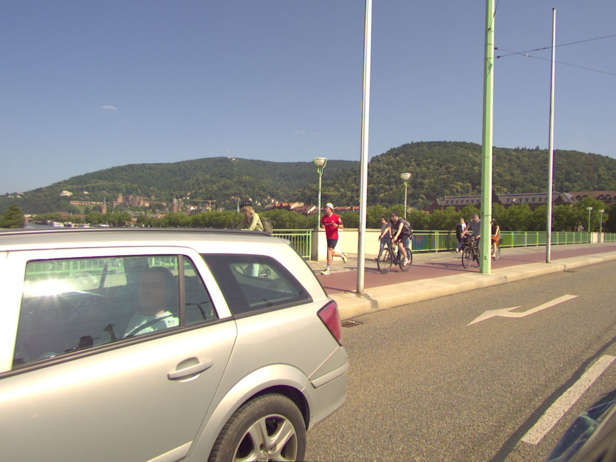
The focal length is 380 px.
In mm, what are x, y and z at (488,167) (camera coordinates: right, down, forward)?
(5431, -1824, 11754)

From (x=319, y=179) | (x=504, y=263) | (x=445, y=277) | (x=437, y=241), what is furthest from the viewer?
(x=437, y=241)

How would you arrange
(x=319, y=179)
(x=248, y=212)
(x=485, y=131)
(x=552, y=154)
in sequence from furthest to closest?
1. (x=552, y=154)
2. (x=319, y=179)
3. (x=485, y=131)
4. (x=248, y=212)

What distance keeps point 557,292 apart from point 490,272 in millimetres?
2254

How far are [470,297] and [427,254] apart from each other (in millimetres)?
8750

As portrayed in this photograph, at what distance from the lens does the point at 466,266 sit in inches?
510

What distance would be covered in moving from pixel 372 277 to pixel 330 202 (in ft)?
7.09

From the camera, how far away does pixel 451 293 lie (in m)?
8.98

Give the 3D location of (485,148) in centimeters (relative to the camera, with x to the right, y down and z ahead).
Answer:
(539, -241, 1185)

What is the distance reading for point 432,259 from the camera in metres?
15.0

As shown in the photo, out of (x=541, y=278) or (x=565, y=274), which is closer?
(x=541, y=278)

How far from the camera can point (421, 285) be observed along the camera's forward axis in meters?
8.85

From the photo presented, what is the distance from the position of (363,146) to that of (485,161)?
6.01 meters

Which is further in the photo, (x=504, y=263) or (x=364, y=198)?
(x=504, y=263)

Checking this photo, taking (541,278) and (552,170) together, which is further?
(552,170)

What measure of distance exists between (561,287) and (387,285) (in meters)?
5.29

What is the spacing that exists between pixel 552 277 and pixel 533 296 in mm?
4310

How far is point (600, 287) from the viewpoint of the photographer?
1049 centimetres

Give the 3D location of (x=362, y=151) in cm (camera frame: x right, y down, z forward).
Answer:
(111, -153, 767)

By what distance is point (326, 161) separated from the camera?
13489mm

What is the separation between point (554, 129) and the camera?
1591 cm

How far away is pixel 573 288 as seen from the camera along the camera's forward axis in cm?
1011

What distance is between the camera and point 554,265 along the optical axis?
47.2 feet
